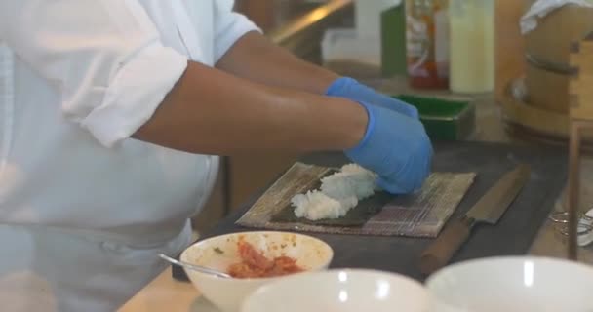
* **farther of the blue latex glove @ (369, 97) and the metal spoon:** blue latex glove
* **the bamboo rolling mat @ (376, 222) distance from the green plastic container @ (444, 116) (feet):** 1.4
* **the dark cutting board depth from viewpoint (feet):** 6.0
